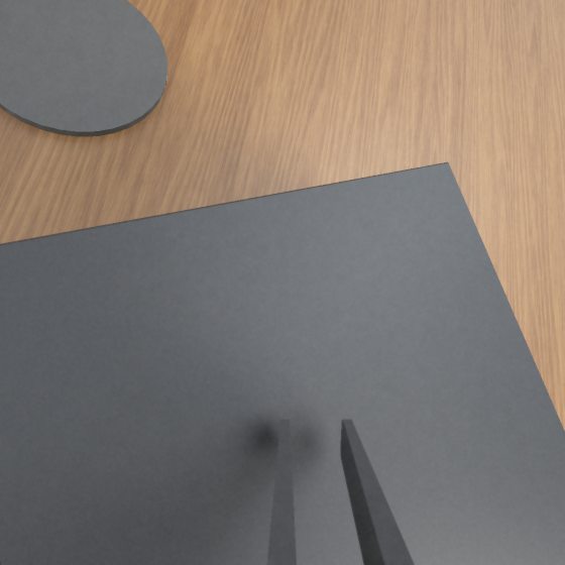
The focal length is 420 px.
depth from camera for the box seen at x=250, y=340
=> The box seen at x=250, y=340 sits about 11.7 centimetres away.
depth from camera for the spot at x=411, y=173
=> The spot at x=411, y=173 sits about 15.4 centimetres away.
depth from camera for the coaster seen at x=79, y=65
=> The coaster seen at x=79, y=65 sits about 20.0 centimetres away.
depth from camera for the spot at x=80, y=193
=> The spot at x=80, y=193 sits about 18.8 centimetres away.
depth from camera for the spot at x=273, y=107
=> The spot at x=273, y=107 sits about 23.7 centimetres away.
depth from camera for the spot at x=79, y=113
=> The spot at x=79, y=113 sits about 19.4 centimetres away.
